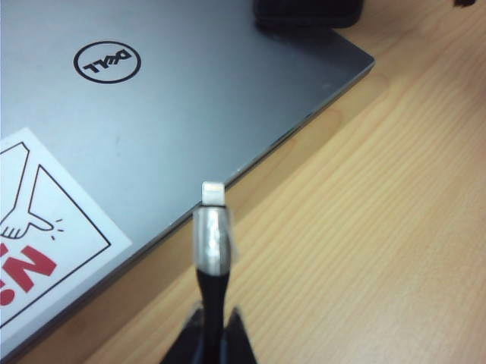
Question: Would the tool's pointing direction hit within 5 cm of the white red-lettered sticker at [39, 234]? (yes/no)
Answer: No

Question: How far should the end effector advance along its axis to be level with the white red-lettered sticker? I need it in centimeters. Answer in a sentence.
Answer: That'd be 6.1 cm.

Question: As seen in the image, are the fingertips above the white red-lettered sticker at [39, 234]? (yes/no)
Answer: No.

